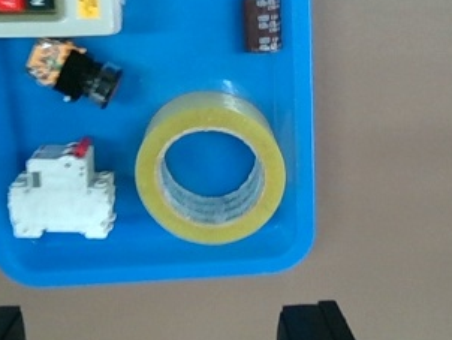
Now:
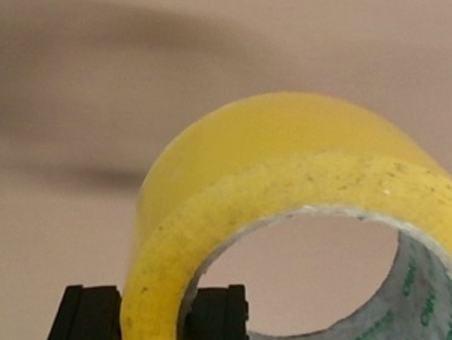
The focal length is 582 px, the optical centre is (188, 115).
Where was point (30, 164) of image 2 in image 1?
[378, 169]
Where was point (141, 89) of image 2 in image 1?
[447, 103]
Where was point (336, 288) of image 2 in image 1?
out of view
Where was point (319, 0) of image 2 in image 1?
out of view
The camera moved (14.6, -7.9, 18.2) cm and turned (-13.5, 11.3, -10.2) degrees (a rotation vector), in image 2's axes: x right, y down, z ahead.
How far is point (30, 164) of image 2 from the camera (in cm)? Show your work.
Same point in image 1: (378, 169)
Lens distortion: small
Corrected for the turn = (378, 169) rotated by (13.5, -11.3, 10.2) degrees = (257, 54)
Disparity in x = 257 - 30 = 227 px
Pixels from centre = 257 - 188 = 69 px
Depth = (focal length * move right - pixels from centre * move ahead) / disparity = (582 * 14.6 - 69 * 18.2) / 227 = (8497.2 - 1255.8) / 227 = 7241.4 / 227 = 31.9 cm
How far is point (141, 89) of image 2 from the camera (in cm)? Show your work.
Same point in image 1: (447, 103)
Lens distortion: small
Corrected for the turn = (447, 103) rotated by (13.5, -11.3, 10.2) degrees = (334, 3)
Disparity in x = 334 - 141 = 193 px
Pixels from centre = 334 - 188 = 146 px
Depth = (focal length * move right - pixels from centre * move ahead) / disparity = (582 * 14.6 - 146 * 18.2) / 193 = (8497.2 - 2657.2) / 193 = 5840 / 193 = 30.3 cm
